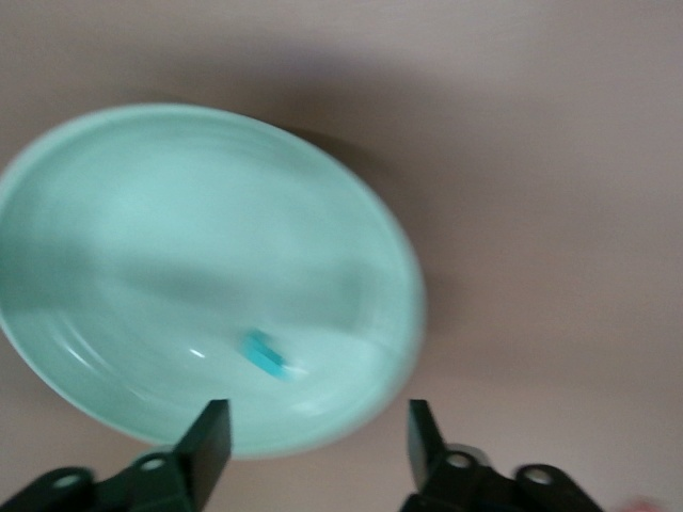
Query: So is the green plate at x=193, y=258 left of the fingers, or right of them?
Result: Left
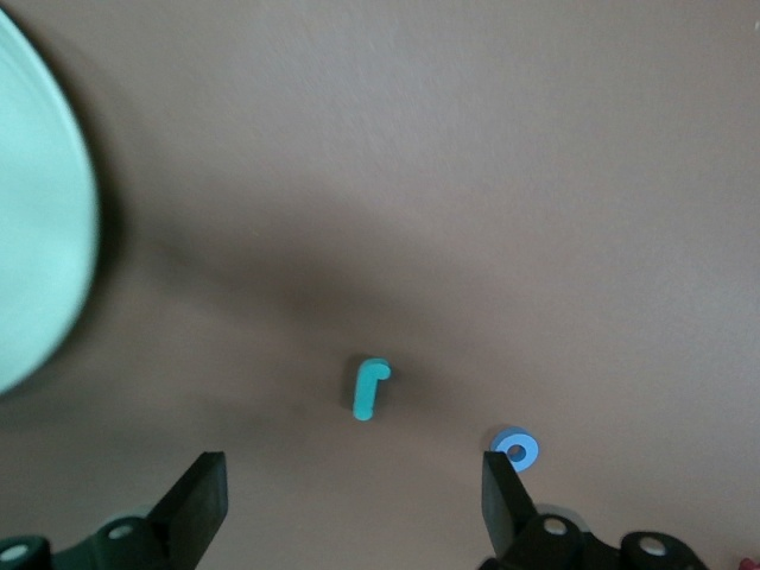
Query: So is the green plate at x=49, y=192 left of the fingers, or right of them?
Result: Left
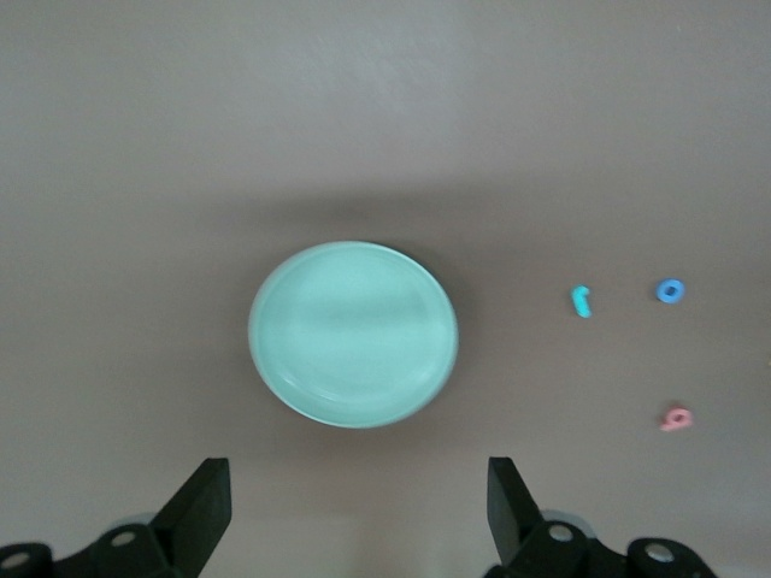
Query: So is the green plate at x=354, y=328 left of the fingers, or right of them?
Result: Left
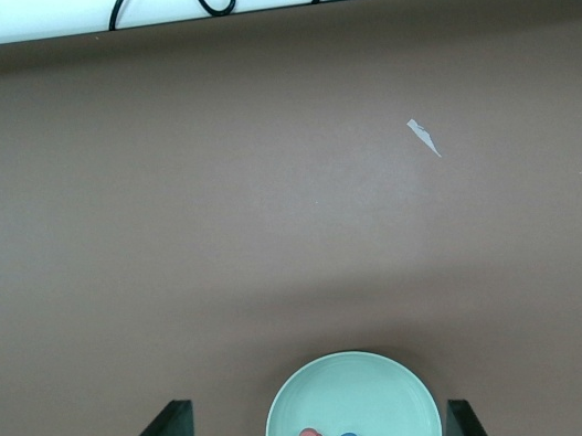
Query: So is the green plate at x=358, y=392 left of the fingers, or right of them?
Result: Right
